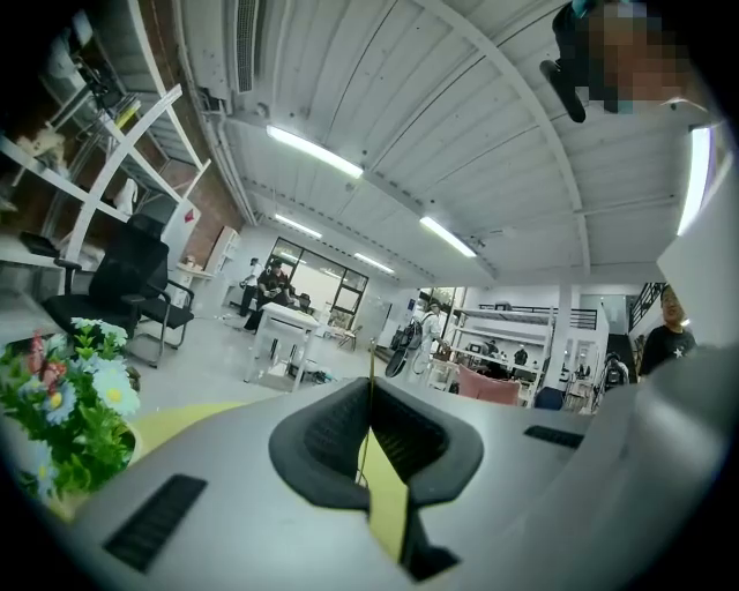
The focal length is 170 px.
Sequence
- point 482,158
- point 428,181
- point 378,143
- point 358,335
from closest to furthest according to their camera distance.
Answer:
point 482,158 < point 378,143 < point 428,181 < point 358,335

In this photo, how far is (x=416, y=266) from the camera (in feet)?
17.29

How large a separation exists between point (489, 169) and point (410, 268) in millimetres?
3600

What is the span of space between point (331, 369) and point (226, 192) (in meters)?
4.58

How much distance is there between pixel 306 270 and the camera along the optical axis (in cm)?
494.1

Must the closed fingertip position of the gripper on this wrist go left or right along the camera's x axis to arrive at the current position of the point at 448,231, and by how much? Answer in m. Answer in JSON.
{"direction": "right", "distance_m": 1.226}

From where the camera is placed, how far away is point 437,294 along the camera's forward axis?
5.17 metres

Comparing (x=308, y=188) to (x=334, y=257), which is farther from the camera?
(x=334, y=257)

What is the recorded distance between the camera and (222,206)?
3168mm

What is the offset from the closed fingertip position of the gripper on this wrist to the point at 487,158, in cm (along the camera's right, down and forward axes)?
(136.2, -159.3, 137.4)

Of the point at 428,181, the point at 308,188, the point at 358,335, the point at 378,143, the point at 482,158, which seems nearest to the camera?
the point at 482,158

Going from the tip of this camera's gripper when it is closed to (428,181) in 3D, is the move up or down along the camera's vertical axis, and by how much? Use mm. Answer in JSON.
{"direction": "up", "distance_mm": 1636}

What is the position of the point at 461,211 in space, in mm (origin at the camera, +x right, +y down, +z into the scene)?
(1501, -1308, 2495)

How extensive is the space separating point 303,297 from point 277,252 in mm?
1524

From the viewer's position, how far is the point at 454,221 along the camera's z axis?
2.78 meters

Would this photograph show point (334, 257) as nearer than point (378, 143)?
No

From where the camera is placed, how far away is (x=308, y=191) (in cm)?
327.8

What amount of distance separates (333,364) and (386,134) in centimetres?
385.0

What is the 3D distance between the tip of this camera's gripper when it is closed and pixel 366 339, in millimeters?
5021

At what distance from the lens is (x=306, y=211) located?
3957mm

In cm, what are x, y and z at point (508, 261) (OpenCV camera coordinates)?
(303.0, -67.2, 317.0)

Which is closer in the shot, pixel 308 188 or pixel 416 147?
pixel 416 147

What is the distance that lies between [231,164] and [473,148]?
3650mm

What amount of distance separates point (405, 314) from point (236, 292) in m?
5.13

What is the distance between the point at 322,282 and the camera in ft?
16.55

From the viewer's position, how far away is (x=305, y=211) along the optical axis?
3944mm

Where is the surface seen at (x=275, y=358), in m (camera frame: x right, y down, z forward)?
(-1.459, 1.038, 2.469)
